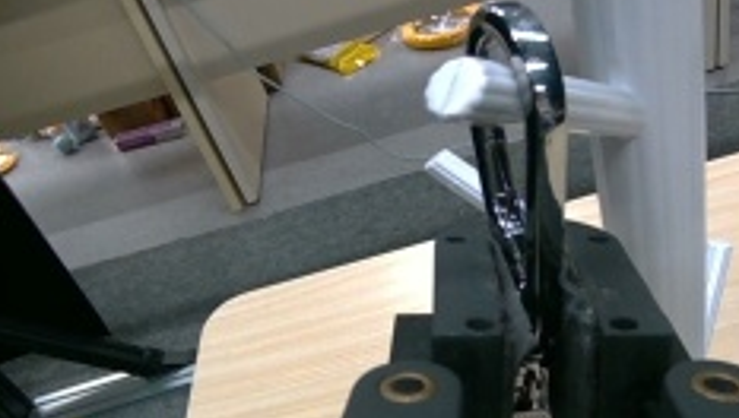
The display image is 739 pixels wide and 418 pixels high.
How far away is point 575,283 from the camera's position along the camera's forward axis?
8.4cm

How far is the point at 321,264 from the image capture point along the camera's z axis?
4.859 ft

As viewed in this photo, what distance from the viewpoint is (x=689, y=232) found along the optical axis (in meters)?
0.12

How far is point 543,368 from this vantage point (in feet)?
0.28

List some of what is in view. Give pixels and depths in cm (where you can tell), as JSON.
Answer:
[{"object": "white stand", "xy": [632, 71], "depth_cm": 10.0}, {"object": "key ring", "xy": [515, 118]}]

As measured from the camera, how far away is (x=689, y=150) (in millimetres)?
108

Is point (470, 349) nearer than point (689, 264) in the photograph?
Yes

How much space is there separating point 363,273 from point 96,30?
4.057 feet

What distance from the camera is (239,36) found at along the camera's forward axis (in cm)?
148.1

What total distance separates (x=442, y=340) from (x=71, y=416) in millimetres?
1365

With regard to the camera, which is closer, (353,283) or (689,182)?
(689,182)

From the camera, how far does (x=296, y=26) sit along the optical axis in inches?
58.35

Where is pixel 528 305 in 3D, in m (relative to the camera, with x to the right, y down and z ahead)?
(0.021, 0.013, 0.088)

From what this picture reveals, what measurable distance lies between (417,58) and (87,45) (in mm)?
989

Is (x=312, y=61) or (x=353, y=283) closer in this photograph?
(x=353, y=283)

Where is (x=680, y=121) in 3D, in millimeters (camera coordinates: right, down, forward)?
(49, -14, 104)

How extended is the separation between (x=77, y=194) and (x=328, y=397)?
1.84 m

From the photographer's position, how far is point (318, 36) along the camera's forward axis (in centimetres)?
149.9
